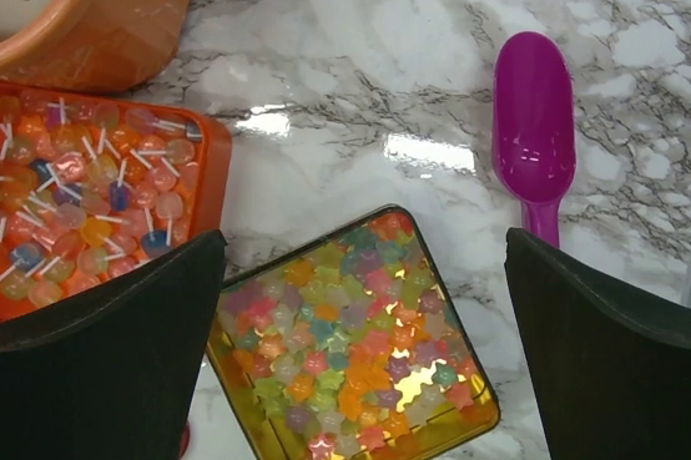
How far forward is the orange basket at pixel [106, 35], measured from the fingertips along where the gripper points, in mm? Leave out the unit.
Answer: 159
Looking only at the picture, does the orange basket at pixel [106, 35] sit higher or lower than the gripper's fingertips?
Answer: higher
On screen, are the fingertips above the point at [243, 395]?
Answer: yes
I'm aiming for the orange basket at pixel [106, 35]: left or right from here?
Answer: left
